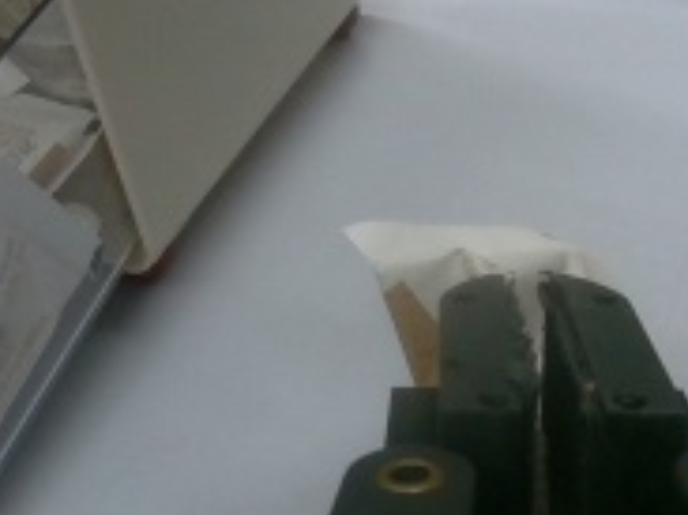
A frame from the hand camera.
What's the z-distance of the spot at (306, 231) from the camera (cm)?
22 cm.
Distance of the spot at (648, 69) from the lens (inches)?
10 in.
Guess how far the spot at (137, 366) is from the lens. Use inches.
8 in.
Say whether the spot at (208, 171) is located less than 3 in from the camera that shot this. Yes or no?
No.
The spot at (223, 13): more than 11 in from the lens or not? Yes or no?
No.
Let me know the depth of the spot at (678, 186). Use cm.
22 cm.
